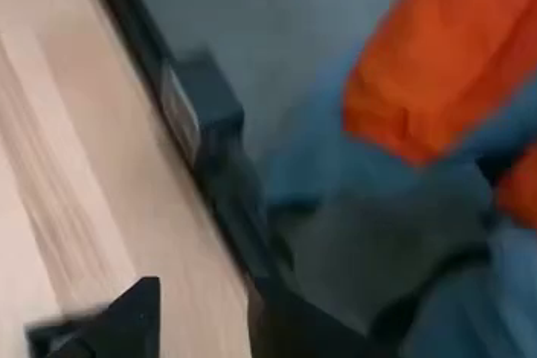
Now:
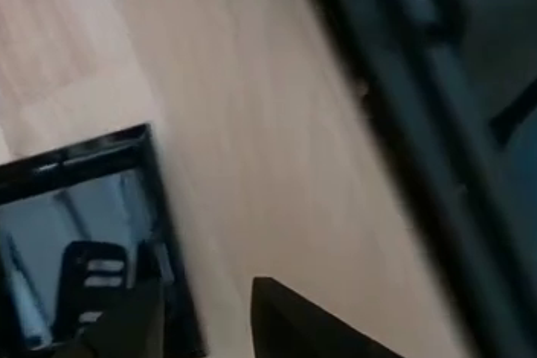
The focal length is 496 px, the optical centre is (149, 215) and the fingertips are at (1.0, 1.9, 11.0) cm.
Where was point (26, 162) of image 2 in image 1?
[69, 314]
